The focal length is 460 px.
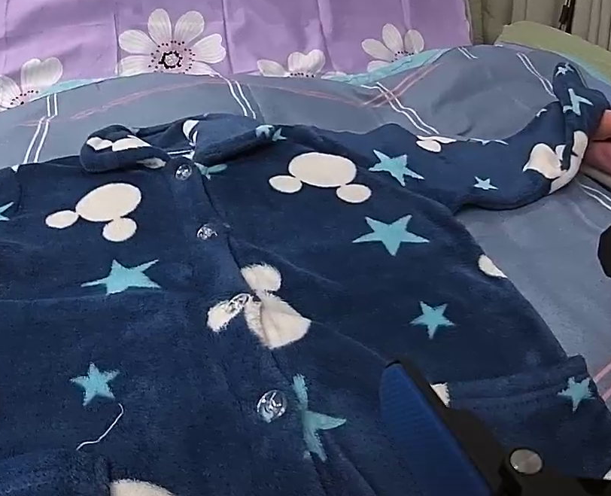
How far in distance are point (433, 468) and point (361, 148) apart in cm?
40.1

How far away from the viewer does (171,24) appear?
0.92m

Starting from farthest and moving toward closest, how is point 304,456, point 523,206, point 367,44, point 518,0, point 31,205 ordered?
point 518,0, point 367,44, point 523,206, point 31,205, point 304,456

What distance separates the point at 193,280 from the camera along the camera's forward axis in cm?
29.3

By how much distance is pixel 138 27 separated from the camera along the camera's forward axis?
892 millimetres

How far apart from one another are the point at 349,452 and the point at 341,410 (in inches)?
0.95

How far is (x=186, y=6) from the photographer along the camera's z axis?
92.3cm

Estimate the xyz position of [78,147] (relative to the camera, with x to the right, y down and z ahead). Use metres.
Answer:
(-0.294, -0.133, 0.543)

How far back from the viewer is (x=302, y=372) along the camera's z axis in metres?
0.24

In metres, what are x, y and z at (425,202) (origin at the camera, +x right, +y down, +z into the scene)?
(0.104, -0.038, 0.386)

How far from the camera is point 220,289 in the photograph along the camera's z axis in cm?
28.8

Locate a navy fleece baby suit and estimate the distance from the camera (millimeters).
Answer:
[196,314], 267 millimeters

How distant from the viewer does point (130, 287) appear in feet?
0.94

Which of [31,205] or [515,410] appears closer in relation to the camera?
[515,410]

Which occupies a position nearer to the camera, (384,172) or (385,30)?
(384,172)

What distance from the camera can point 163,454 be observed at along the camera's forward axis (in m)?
0.19

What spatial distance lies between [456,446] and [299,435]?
13.1 cm

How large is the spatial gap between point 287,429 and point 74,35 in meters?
0.97
